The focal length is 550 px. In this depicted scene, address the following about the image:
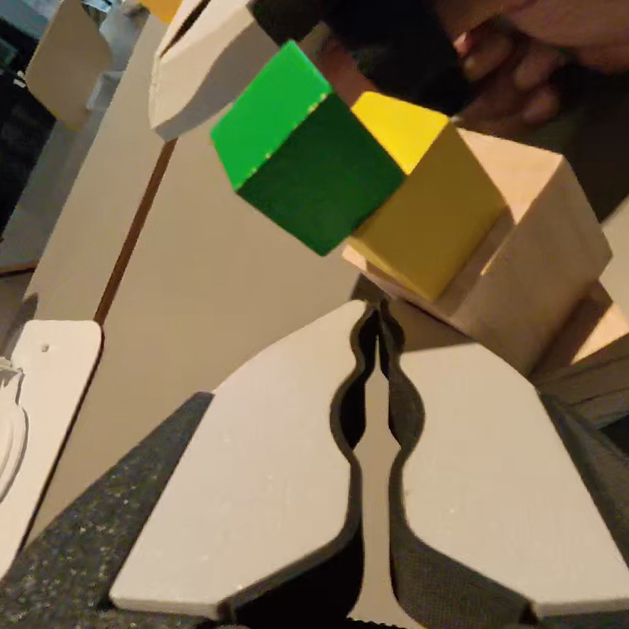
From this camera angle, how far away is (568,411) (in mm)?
88

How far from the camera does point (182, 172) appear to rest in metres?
0.43

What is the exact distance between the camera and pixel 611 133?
0.20 meters

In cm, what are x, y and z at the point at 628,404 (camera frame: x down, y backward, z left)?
(2.4, -13.3, -8.4)

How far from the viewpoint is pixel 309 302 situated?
0.896 ft

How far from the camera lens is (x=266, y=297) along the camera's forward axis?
29.8 centimetres

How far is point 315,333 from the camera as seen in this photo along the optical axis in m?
0.11

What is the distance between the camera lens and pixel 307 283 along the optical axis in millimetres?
280

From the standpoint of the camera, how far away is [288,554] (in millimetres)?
68

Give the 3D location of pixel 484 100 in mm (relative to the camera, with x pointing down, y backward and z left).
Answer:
(-76, -196, -62)

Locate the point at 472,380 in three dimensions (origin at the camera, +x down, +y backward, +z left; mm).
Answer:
(12, -98, -30)

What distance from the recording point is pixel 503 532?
0.07 metres
